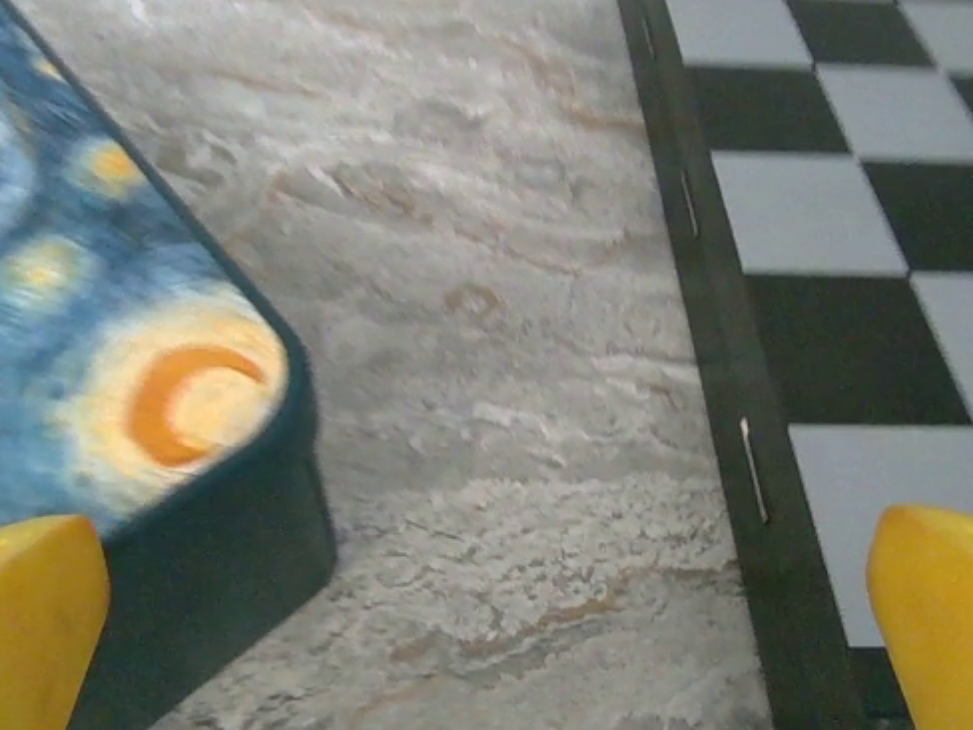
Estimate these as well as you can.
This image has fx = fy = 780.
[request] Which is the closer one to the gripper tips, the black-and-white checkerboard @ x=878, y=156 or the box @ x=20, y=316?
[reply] box
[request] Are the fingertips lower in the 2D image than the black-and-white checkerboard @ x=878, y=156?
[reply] yes
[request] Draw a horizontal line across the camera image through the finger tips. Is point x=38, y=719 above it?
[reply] no
